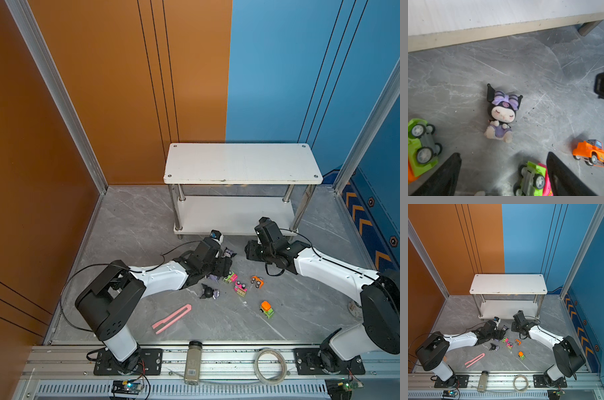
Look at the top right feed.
<question>How far should the hand move laterally to line up with the green car at (413, 149)? No need to be exact.</question>
<answer>Left by 8 centimetres</answer>
<question>The purple-bowed figurine at (502, 113) within 8 centimetres of the fingers' ends? Reply YES or NO.</question>
<answer>YES</answer>
